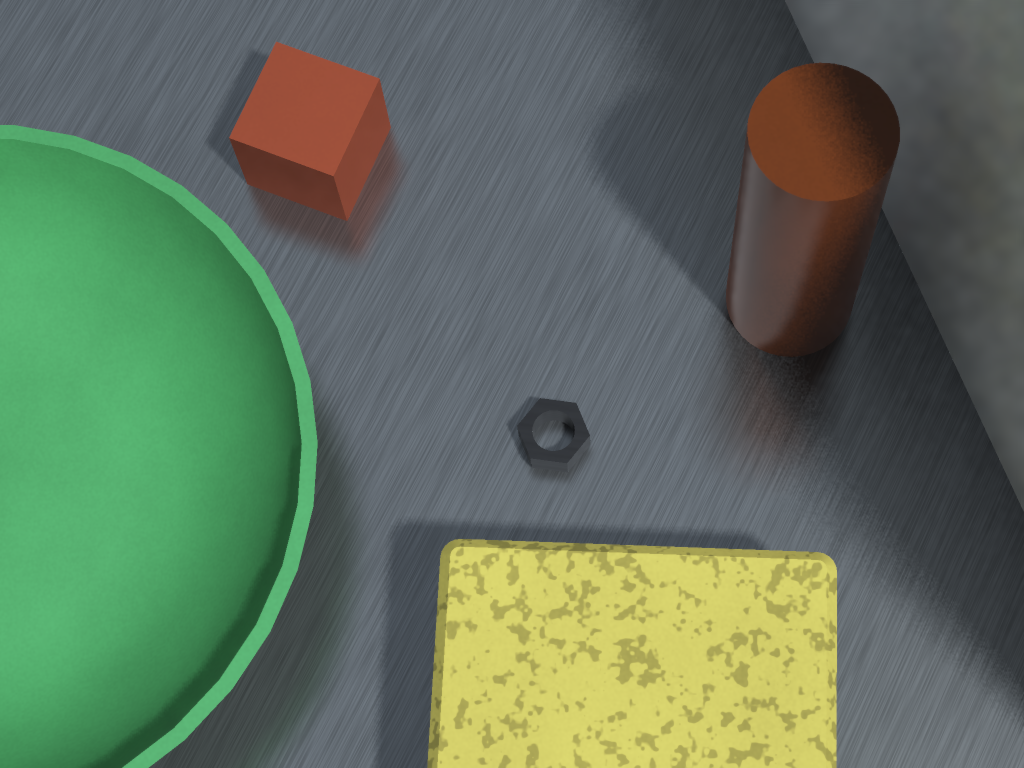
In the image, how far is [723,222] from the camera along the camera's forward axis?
458 mm

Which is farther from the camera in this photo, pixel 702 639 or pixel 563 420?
pixel 563 420

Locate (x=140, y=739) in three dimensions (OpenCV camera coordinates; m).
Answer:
(-0.069, 0.066, 0.406)

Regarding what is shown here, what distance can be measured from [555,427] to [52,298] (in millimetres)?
107

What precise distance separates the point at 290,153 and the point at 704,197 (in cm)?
8.8

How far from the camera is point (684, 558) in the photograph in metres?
0.399

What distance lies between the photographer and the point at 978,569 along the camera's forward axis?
0.432 meters

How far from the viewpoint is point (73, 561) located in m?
0.437

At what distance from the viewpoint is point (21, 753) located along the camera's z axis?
41.7cm

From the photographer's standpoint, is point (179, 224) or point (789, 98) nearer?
point (789, 98)

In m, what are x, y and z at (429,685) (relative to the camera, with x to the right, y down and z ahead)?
(-0.016, 0.059, 0.430)

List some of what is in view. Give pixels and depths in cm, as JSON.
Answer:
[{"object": "nut", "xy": [545, 415], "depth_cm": 44.2}, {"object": "cube", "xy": [311, 130], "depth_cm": 44.4}]

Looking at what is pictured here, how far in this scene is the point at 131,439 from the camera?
1.460 feet

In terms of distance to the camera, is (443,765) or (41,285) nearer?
(443,765)

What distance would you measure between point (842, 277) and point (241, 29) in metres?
0.150

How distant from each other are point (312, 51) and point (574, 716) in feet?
0.545

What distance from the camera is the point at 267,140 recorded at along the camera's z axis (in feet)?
1.455

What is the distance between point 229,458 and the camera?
0.435 metres
